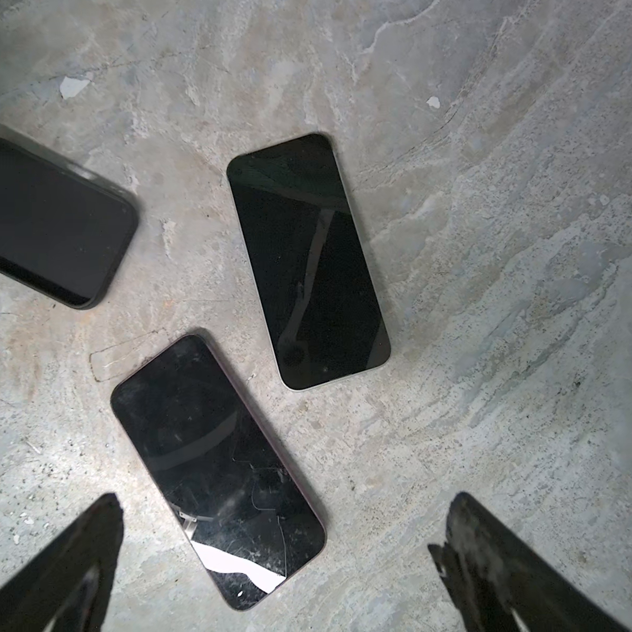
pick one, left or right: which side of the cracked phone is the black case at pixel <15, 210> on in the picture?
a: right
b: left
b
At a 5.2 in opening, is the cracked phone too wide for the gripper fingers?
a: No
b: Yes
a
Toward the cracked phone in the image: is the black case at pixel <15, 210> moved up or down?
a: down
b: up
a
